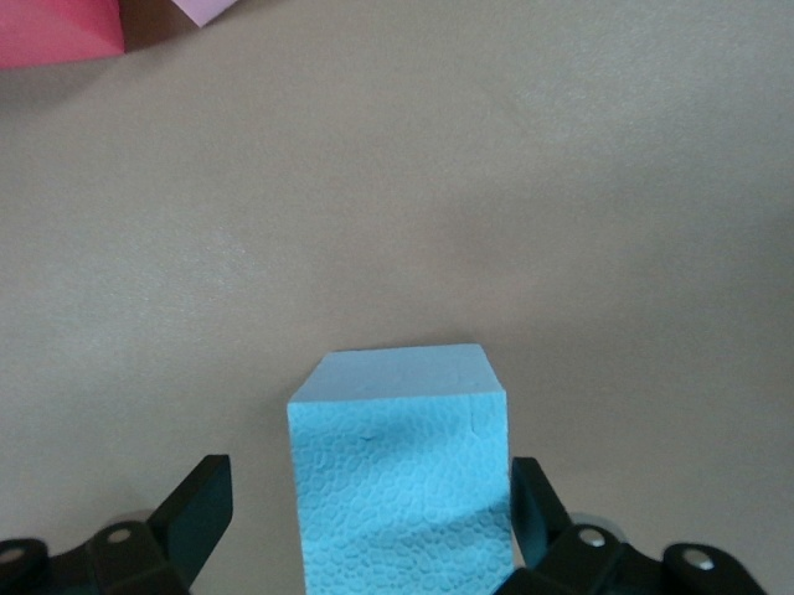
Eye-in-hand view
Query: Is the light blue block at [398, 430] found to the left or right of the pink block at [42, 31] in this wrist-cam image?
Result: right
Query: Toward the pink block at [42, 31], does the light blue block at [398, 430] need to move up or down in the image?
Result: up
